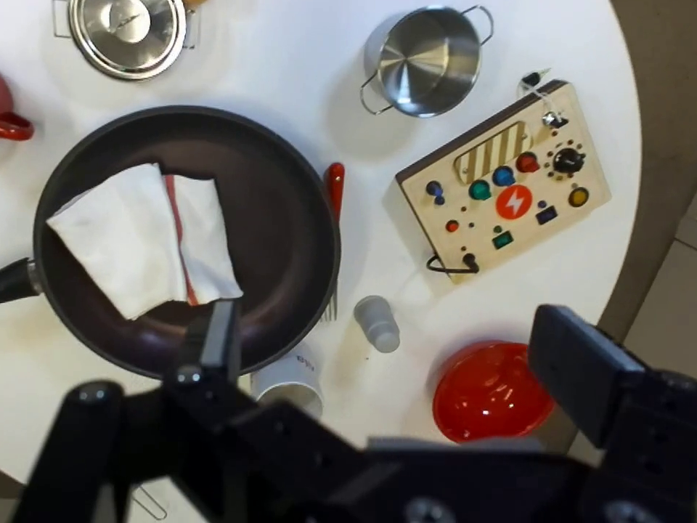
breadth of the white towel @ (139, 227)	15.9cm
